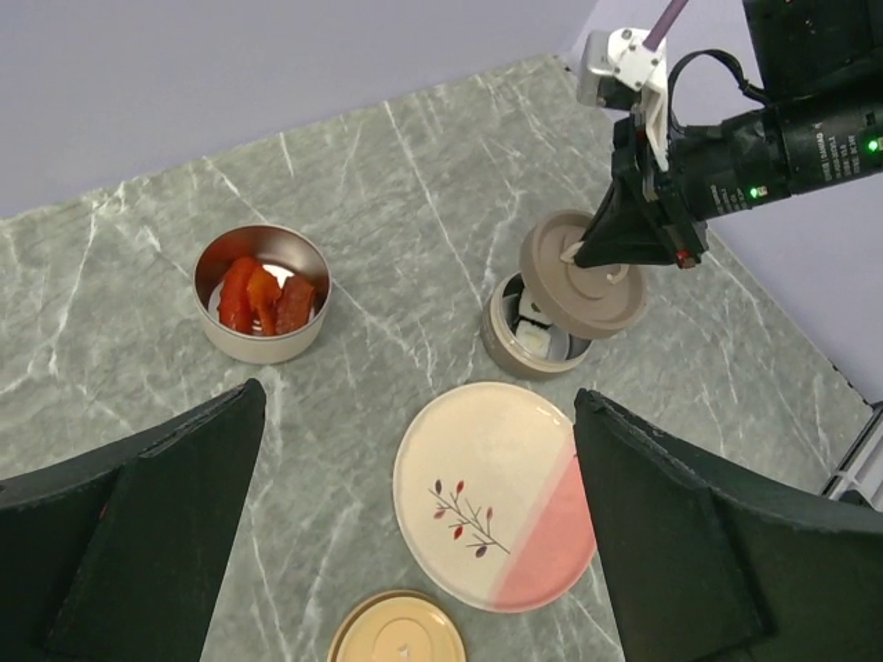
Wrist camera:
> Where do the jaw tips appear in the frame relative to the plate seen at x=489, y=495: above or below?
The jaw tips appear above the plate seen at x=489, y=495 in the frame.
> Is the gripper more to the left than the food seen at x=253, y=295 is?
no
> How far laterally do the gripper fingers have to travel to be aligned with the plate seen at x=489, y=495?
Looks like 5 centimeters right.
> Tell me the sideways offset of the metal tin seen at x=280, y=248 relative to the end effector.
Best guess: 15 centimeters left.
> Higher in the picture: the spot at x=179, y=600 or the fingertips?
The fingertips are higher in the picture.
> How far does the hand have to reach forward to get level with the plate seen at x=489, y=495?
About 12 centimeters, forward only.
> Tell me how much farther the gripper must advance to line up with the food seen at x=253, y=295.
25 centimeters forward.
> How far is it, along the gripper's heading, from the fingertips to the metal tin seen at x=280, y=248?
The metal tin seen at x=280, y=248: 30 centimeters.
